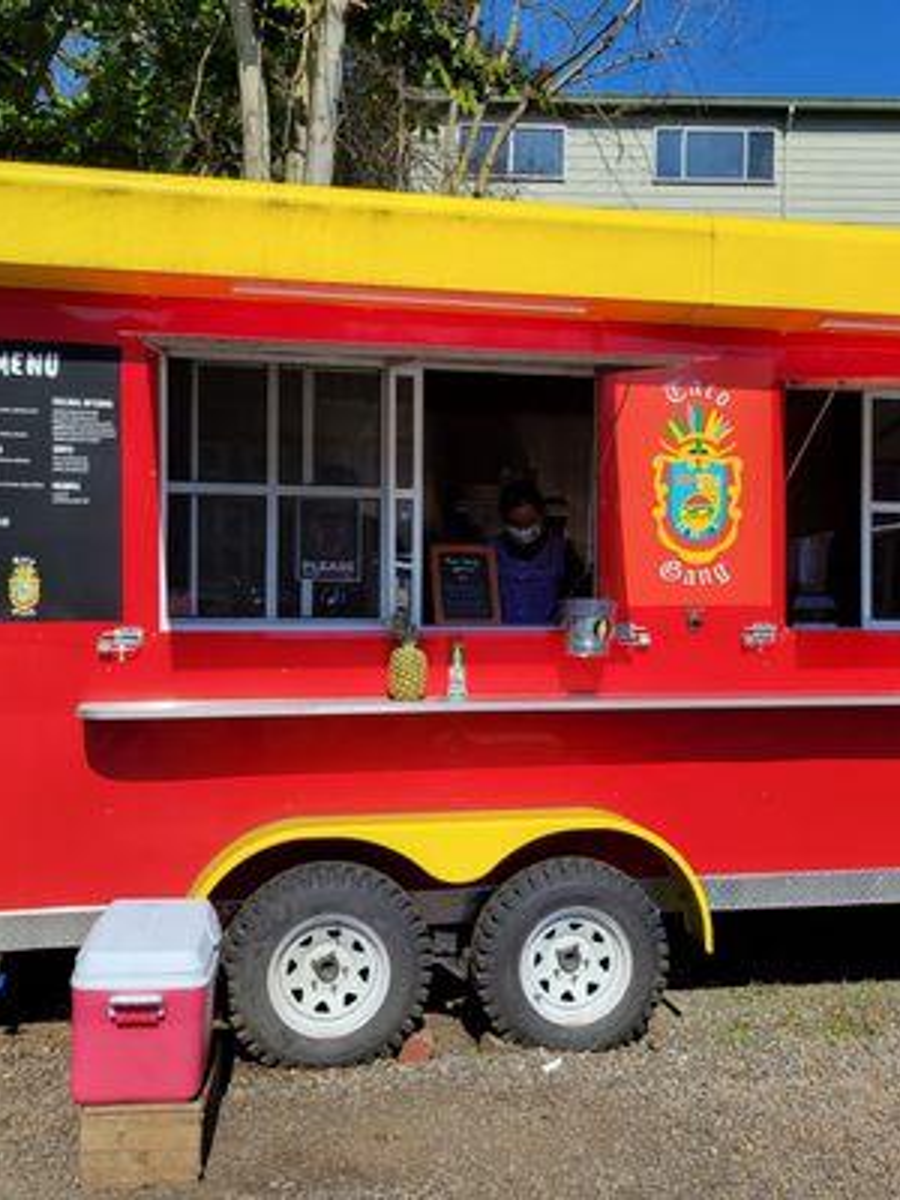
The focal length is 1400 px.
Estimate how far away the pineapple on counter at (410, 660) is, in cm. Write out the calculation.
Edge pixels: (405, 608), (402, 702)
Real size ≈ 33.7 cm
Size in the image = √((405 - 402)² + (702 - 608)²) = 94 px
Depth = focal length · real size / size in the image = 1400 · 33.7 / 94 = 501.9 cm
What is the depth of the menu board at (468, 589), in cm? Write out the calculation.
Edge pixels: (464, 543), (464, 624)
Real size ≈ 33.0 cm
Size in the image = 624 - 543 = 81 px
Depth = focal length · real size / size in the image = 1400 · 33.0 / 81 = 570.4 cm
